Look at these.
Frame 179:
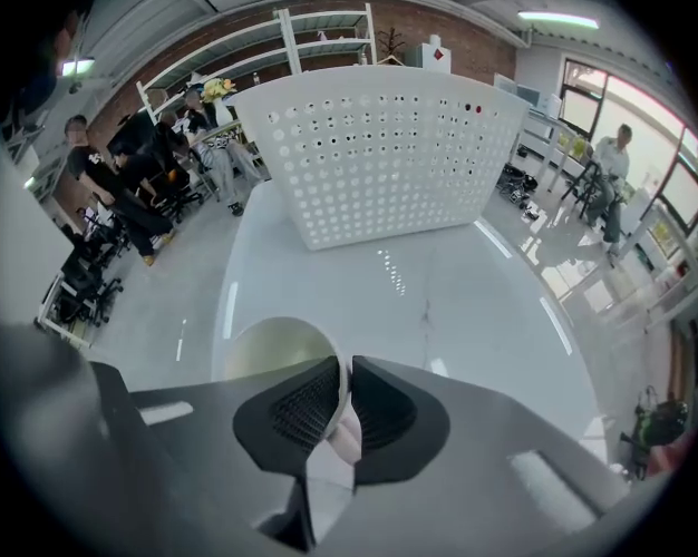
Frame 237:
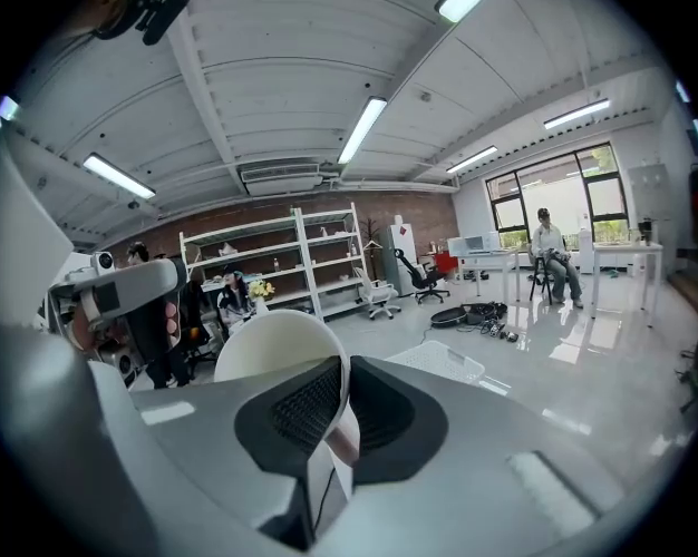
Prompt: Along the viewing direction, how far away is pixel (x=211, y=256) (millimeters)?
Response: 2681

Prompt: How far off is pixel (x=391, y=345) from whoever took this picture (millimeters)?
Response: 1804

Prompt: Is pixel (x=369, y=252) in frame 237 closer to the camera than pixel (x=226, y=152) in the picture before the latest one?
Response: No.

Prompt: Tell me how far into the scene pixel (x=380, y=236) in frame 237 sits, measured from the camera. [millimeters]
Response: 3700

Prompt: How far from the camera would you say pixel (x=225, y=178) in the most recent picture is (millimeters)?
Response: 2329

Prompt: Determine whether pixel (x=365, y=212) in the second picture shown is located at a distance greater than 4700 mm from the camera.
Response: No.

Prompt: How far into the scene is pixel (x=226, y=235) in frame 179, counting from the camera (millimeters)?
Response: 1208

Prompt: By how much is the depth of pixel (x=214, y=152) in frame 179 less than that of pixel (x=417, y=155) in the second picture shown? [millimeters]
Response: 1898

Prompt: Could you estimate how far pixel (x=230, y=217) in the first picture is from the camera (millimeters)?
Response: 1351

